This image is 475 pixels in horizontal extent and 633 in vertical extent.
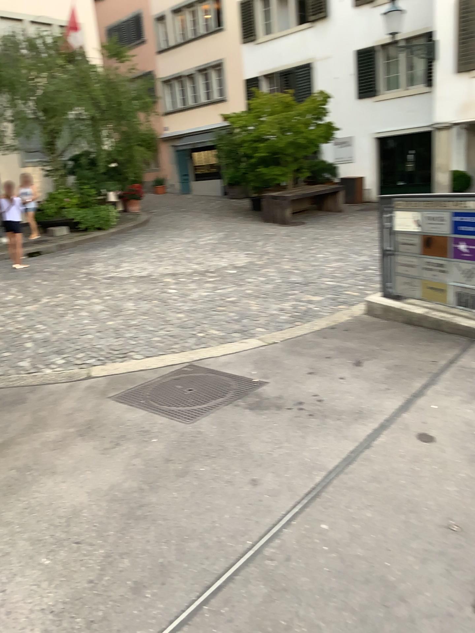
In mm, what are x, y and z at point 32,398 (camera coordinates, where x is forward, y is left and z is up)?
(3834, 1502, -608)

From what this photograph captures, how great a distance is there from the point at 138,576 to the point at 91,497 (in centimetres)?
63

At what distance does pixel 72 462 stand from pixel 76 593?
1.02 m

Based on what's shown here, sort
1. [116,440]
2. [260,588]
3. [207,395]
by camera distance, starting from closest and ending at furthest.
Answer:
[260,588]
[116,440]
[207,395]

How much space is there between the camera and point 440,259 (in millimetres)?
4492

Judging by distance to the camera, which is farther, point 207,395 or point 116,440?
point 207,395

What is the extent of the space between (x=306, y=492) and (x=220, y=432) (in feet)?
2.63

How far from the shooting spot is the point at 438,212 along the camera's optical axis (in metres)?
4.48

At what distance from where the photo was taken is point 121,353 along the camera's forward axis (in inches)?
188

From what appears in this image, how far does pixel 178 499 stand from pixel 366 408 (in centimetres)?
135

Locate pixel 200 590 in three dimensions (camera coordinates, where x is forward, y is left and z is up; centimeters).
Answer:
(186, 13, -98)

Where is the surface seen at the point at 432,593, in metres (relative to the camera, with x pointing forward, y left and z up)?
(1.77, -0.65, -0.94)

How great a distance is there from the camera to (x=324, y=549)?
2020 millimetres

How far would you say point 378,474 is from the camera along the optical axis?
247 cm

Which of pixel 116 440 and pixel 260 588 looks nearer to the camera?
pixel 260 588

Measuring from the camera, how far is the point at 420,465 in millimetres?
2523

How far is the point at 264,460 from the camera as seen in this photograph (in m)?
2.70

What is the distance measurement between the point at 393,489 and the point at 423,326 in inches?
104

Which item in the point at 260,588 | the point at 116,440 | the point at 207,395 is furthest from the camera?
the point at 207,395

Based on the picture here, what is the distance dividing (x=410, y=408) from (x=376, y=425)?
1.02 ft

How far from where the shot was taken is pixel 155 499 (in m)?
2.43

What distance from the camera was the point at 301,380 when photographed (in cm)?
378
